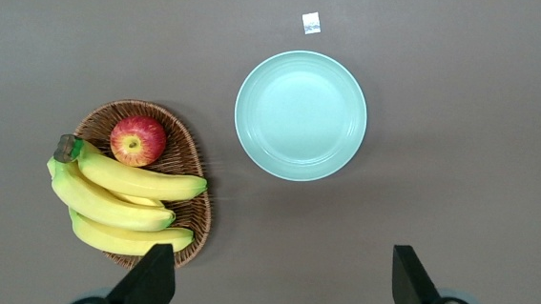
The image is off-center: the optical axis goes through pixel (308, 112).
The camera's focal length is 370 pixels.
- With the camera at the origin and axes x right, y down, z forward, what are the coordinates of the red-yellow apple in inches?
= (-9.5, 1.4, 20.7)
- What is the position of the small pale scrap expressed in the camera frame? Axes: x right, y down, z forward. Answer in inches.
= (0.1, -5.6, 22.1)
